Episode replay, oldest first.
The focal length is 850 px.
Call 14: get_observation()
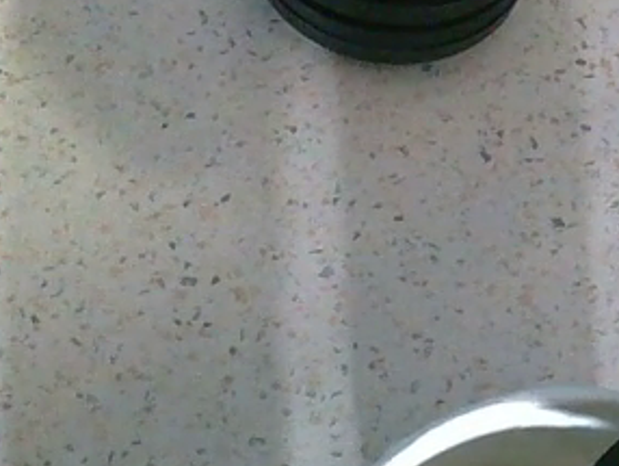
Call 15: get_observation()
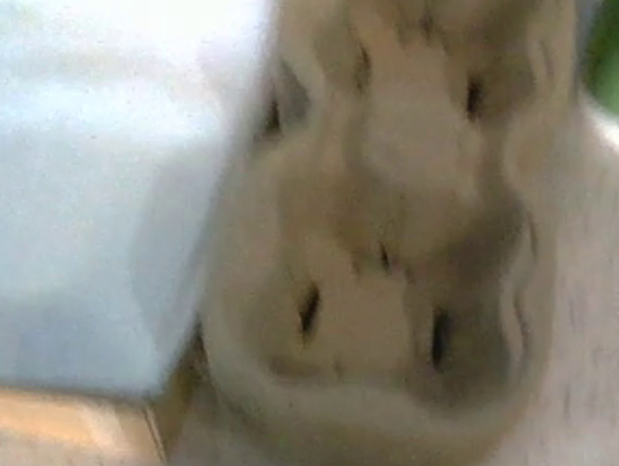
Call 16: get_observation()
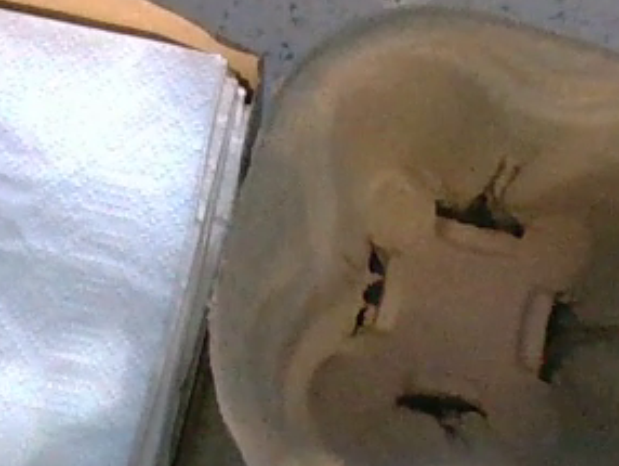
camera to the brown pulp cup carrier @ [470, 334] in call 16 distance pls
19.7 cm
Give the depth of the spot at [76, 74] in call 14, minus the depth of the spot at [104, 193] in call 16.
7.8 cm
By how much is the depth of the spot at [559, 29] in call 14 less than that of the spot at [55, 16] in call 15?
9.2 cm
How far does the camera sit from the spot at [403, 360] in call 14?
23.8 cm
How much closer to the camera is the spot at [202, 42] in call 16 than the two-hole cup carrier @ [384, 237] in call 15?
9.5 cm
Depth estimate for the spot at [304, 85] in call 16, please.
16.3 cm
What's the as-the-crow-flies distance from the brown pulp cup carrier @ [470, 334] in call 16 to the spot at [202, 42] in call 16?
9.2 cm
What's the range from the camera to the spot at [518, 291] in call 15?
25.8 cm
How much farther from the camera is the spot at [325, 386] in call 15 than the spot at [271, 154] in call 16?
8.2 cm
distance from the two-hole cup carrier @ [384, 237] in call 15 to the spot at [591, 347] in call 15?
11.1 cm
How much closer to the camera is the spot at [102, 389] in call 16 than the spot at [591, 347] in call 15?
14.4 cm
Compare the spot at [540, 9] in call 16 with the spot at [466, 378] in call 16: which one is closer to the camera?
The spot at [466, 378] in call 16
